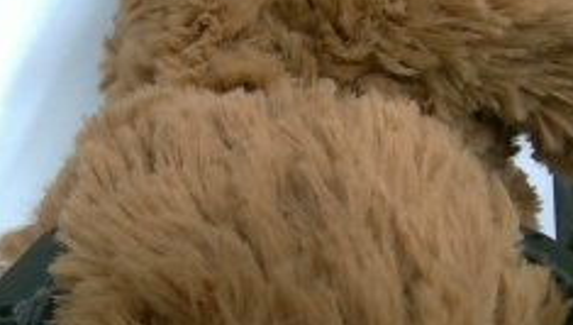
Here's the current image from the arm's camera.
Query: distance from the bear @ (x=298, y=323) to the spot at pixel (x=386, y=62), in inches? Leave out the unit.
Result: 1.9
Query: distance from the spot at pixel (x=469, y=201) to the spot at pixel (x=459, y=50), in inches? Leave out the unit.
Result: 1.1
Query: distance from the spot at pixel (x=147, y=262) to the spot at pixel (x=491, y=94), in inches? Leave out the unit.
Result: 2.5
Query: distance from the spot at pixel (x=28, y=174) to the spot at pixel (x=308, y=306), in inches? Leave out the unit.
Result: 6.5
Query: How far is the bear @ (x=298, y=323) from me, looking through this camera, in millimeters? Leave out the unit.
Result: 64
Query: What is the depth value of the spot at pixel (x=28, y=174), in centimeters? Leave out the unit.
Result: 19.4
